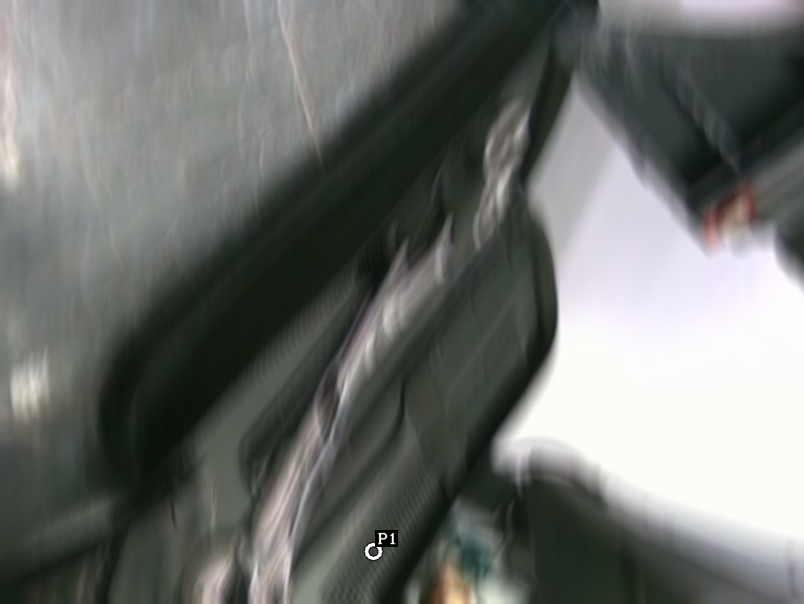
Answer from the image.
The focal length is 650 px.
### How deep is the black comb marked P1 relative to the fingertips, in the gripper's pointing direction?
3.0 cm

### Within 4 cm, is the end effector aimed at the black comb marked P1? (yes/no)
no

